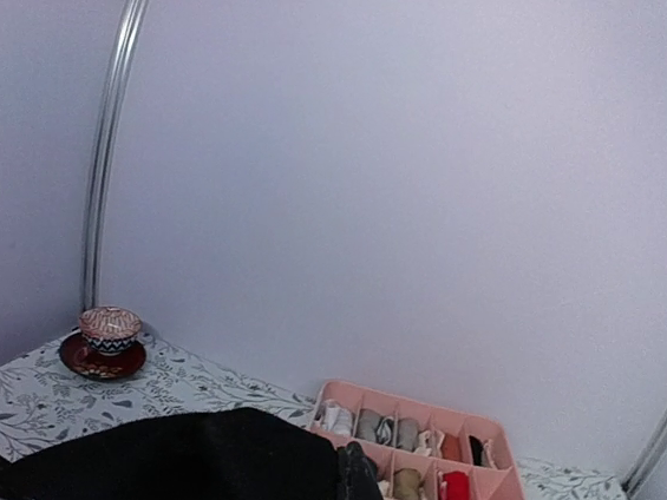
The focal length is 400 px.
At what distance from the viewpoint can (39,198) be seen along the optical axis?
57.1cm

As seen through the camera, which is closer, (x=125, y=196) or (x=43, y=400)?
(x=43, y=400)

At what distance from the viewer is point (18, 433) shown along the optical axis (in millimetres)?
381

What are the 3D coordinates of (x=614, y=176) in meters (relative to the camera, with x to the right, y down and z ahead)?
(0.433, -0.114, 0.509)

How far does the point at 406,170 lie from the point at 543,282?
275 millimetres

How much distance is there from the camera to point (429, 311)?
61.3 centimetres

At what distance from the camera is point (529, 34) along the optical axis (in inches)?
19.70

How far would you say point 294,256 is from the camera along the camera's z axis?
0.644 metres

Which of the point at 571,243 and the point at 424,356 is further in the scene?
the point at 424,356

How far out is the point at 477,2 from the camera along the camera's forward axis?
507 mm

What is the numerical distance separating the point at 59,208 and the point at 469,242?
71.7 centimetres

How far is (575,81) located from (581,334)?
399mm

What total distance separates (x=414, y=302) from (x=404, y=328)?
0.047 metres

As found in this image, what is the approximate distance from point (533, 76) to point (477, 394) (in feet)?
1.695

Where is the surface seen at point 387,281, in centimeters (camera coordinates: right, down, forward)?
(8.4, 4.8, 61.9)

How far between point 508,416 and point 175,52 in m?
0.872

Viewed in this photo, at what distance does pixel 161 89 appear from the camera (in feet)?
2.107

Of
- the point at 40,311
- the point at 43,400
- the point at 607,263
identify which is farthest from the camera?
the point at 40,311

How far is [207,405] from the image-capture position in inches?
23.31

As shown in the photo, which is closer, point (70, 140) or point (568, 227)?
point (568, 227)

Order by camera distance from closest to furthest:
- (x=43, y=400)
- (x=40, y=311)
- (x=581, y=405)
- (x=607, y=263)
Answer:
(x=43, y=400)
(x=607, y=263)
(x=581, y=405)
(x=40, y=311)

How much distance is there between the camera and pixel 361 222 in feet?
2.003

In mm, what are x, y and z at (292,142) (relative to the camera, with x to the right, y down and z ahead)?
(-64, -169, 611)
